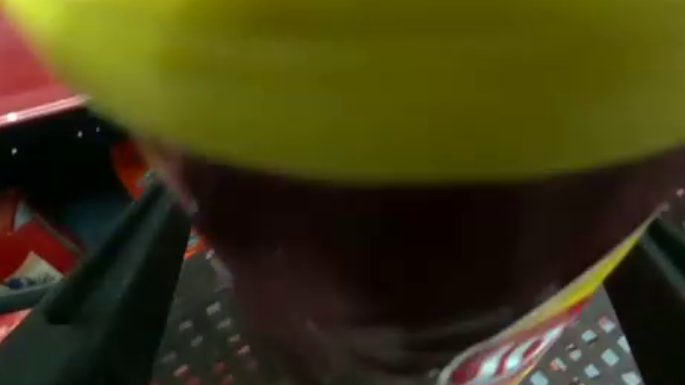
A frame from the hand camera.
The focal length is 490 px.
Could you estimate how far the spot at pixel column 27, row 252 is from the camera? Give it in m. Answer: Estimated at 0.491 metres.
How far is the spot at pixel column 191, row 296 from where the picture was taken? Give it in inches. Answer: Depth: 8.4 inches.
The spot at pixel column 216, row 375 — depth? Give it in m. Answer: The depth is 0.221 metres.
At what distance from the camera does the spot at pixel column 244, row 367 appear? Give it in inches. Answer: That's 8.9 inches.
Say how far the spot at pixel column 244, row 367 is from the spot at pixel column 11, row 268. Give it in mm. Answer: Somewhere around 391 millimetres.
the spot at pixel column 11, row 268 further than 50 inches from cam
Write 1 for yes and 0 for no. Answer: 0
